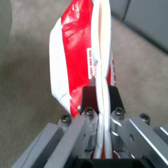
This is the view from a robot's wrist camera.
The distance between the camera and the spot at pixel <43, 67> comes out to 15 inches.
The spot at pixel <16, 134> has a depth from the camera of 11 inches.
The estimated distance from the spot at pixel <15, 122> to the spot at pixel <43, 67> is 6 inches.
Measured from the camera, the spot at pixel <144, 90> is 15 inches away.
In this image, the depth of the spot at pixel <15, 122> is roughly 11 inches.
